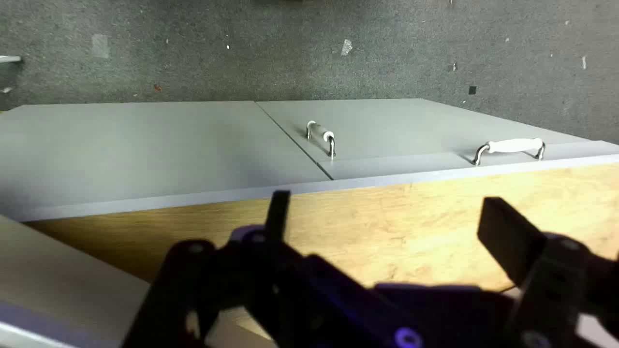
**Question:** Are the camera and pixel <473, 243> less than 40 cm apart? Write 1 for yes and 0 for no.
**Answer:** 0

**Question:** What's the straight distance from pixel <546, 217> over to pixel <473, 243> (cm)? Tell me briefly.
**Answer:** Estimated: 14.5 cm.

**Question:** What's the distance from my viewpoint to pixel <490, 268> (cm)? Answer in a sentence.
**Answer:** It's about 59.7 cm away.

**Question:** What's the z-distance of pixel <546, 217> from the camera (cm)? Tell me briefly.
**Answer:** Somewhere near 59.2 cm.

